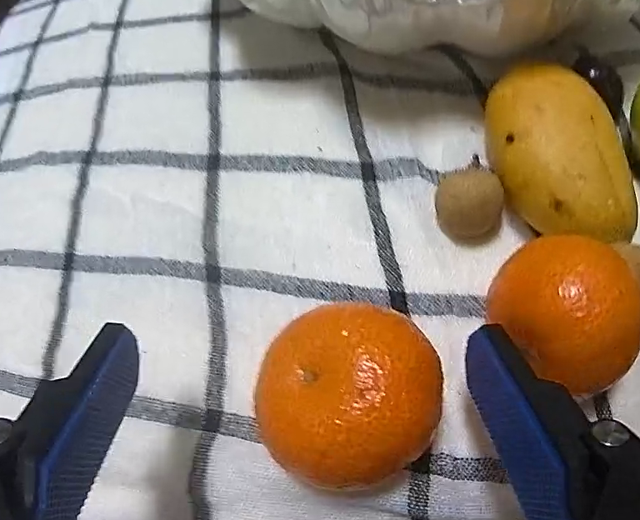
The picture puts the mango @ (559, 149) at a depth of 14.6cm.
Of the checked cloth @ (139, 160) and the spot at (207, 470), the more remote from the camera is the checked cloth @ (139, 160).
From the look of it, the small tan longan @ (468, 202) is 15.7cm from the camera.
Along the camera's viewing axis, the spot at (487, 499) is 12.3cm out.
